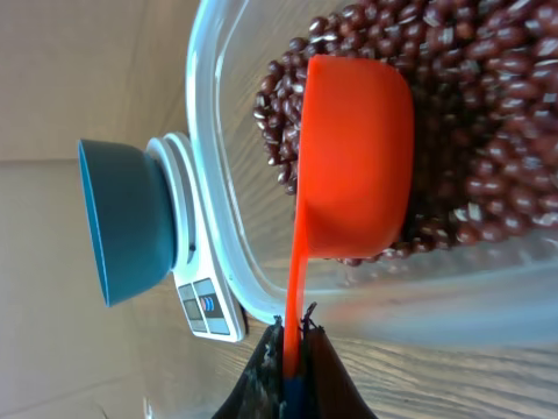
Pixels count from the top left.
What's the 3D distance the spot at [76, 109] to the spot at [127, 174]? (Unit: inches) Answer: 22.2 in
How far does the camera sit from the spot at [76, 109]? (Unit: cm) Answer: 79.8 cm
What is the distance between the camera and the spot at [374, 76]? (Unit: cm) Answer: 10.1 cm
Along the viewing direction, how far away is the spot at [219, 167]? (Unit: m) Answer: 0.341 m
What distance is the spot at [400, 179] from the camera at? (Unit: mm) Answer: 98 mm
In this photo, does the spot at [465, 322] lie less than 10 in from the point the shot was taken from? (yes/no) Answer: yes
